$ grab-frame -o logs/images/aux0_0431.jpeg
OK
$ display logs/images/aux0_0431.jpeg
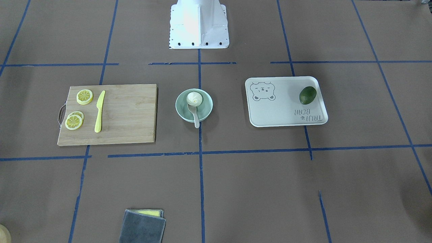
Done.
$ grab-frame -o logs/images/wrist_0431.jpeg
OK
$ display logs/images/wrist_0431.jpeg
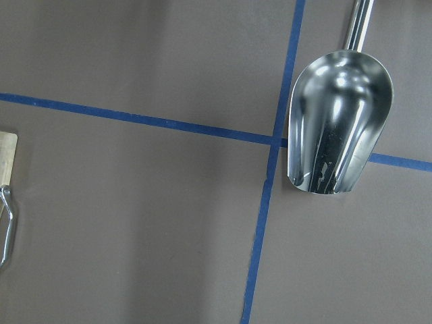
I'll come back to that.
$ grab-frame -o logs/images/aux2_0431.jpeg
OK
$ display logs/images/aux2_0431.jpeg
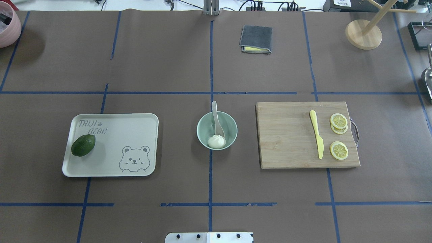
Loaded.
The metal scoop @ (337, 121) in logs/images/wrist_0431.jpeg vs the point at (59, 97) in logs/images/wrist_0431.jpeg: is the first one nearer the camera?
Yes
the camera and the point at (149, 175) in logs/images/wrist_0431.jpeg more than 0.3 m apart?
Yes
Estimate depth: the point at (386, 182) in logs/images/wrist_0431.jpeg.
Depth: 0.342 m.
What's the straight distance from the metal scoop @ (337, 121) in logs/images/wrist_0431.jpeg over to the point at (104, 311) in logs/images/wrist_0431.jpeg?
Looks like 0.335 m.
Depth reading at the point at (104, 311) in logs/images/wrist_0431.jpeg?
That's 0.360 m.
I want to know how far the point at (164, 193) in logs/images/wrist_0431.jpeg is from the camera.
Approximately 0.359 m.
